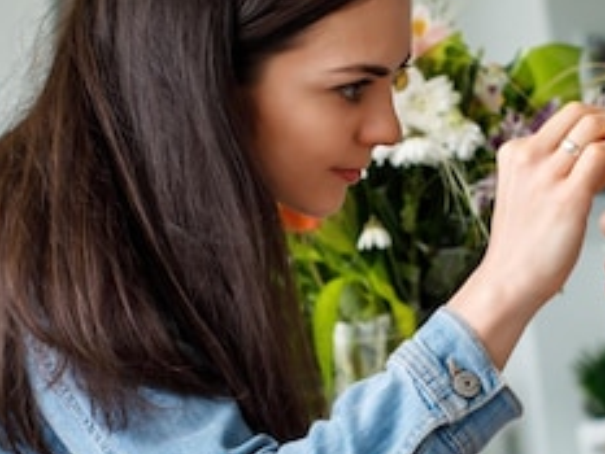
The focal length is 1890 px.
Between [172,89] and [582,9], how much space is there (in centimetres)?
234

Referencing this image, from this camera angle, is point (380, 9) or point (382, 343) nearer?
point (380, 9)

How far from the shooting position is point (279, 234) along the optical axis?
4.15 feet

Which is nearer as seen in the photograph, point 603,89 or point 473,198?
point 473,198

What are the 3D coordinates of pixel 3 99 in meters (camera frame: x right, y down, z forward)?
(-0.37, -0.16, 2.39)

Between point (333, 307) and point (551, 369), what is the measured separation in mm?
2021

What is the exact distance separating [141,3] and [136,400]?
300 millimetres

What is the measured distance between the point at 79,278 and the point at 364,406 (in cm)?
19

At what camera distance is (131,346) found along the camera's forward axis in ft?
3.68

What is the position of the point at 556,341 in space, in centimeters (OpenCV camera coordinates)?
(53, 24, 389)

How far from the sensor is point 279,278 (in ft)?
4.15

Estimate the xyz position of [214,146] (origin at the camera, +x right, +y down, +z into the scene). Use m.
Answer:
(-0.06, -0.05, 1.23)

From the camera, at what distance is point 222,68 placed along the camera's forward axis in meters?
1.24

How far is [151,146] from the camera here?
48.9 inches

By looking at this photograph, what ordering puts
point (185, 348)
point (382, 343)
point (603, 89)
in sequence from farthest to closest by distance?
point (603, 89) > point (382, 343) > point (185, 348)

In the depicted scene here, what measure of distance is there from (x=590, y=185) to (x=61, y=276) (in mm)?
323

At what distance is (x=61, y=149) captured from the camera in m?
1.22

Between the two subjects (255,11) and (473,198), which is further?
(473,198)

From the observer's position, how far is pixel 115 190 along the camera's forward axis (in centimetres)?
123

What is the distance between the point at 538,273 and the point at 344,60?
0.25 m

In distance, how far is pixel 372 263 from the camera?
2.00 meters

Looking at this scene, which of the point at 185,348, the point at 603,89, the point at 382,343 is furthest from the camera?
the point at 603,89

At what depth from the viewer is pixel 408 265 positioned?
1999 millimetres
